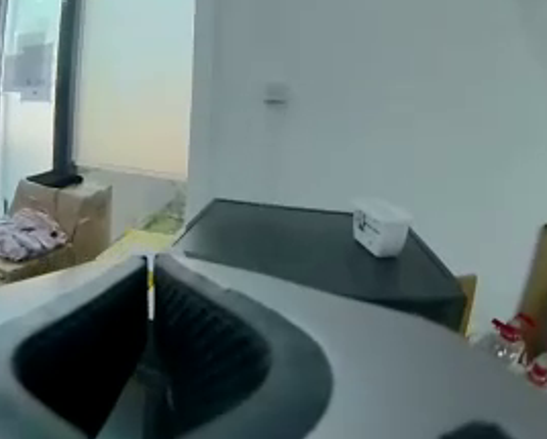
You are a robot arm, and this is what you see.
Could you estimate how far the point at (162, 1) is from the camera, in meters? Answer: Depth: 1.32 m.
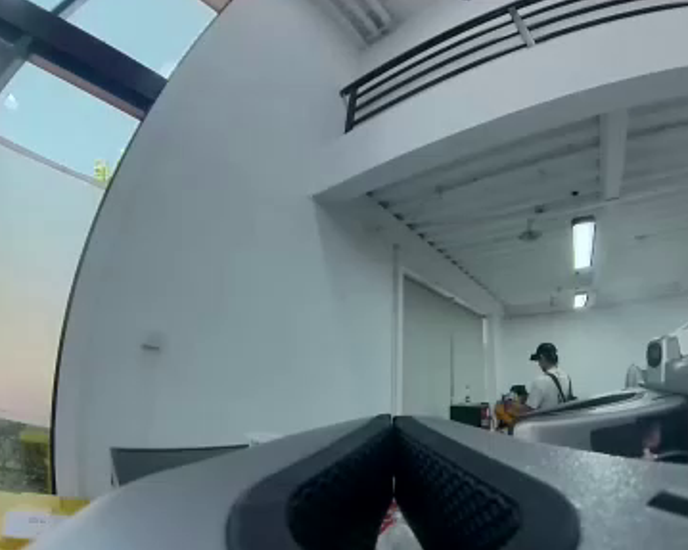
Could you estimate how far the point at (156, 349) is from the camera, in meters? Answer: Depth: 1.16 m.
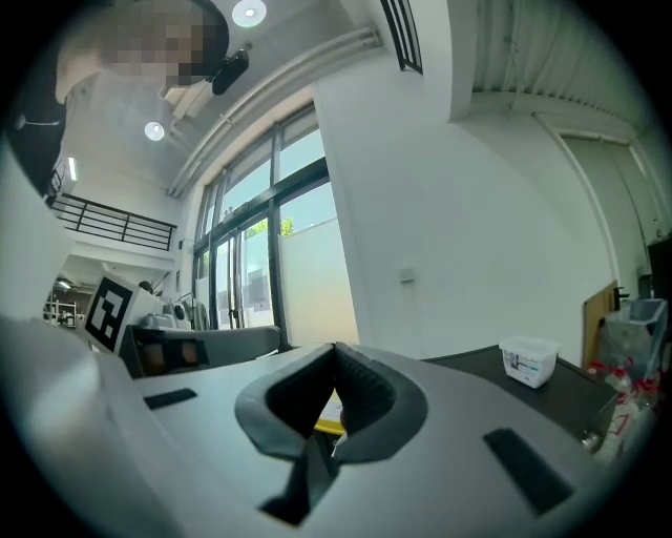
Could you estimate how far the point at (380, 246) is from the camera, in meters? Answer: Depth: 0.99 m.
